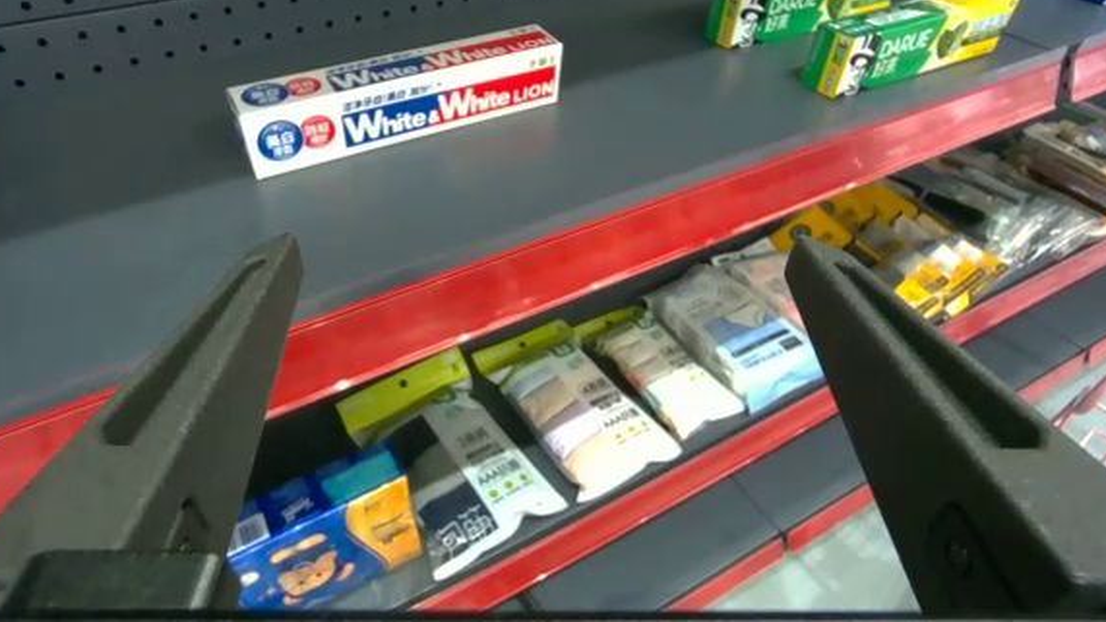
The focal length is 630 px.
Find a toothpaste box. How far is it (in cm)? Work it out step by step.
Position in the image: (322, 115)
Edges: (242, 134), (561, 54)
Size in pixels = √((561 − 242)² + (134 − 54)²) = 329 px
Actual size ≈ 21.6 cm
Depth = focal length × actual size ÷ size in pixels = 630 × 21.6 ÷ 329 = 41.4 cm
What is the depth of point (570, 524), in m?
0.67
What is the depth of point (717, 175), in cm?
39.6
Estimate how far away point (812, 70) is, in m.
0.47
